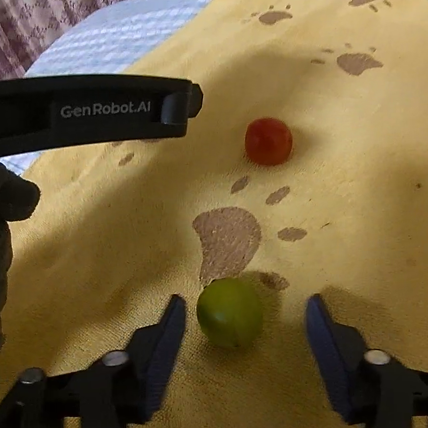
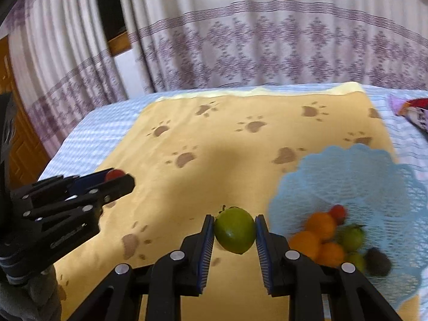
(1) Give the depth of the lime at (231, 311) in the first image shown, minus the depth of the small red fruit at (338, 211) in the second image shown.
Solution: -8 centimeters.
